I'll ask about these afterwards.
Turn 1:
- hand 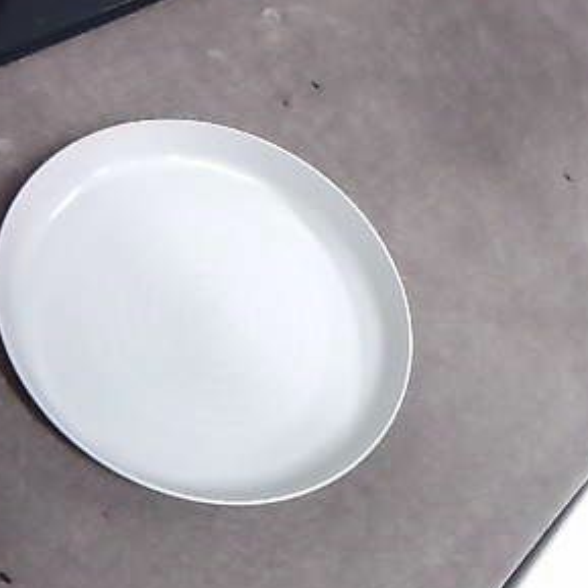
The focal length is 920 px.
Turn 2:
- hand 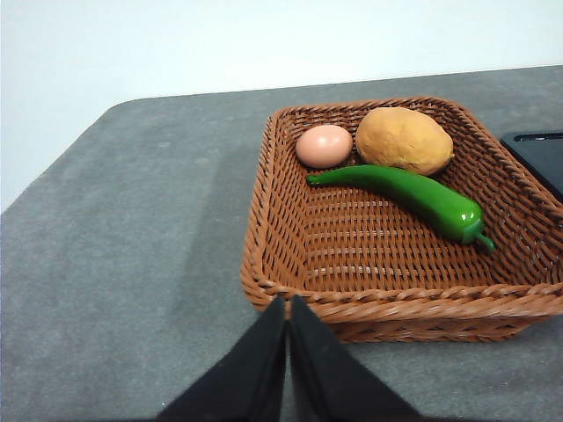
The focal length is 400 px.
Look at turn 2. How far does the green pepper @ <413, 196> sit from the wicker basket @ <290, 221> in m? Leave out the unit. 0.100
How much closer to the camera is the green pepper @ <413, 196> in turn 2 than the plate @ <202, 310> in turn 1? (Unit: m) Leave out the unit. 0.103
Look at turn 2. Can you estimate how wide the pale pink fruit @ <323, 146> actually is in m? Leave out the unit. 0.056
